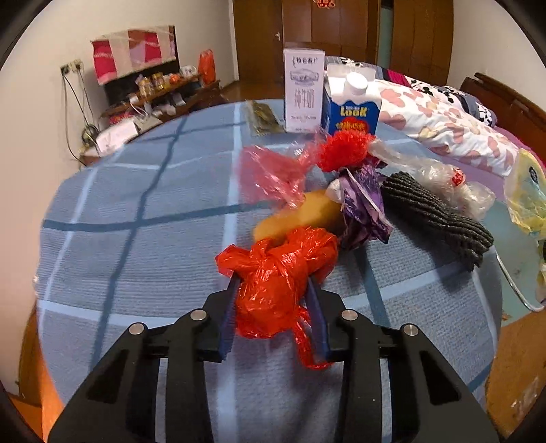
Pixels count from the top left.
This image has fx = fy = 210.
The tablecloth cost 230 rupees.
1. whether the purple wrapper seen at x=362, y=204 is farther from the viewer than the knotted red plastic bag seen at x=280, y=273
yes
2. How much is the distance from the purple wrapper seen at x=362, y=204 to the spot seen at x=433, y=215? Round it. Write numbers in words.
eight centimetres
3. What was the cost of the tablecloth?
230 rupees
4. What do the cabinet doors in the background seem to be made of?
Brown wood
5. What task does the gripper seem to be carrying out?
It seems to be picking up crumpled items from the table.
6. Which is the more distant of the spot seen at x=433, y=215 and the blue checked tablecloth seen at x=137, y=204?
the blue checked tablecloth
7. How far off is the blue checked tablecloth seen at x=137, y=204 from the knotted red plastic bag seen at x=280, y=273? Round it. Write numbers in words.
nineteen centimetres
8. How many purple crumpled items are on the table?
There is one purple crumpled item on the table.
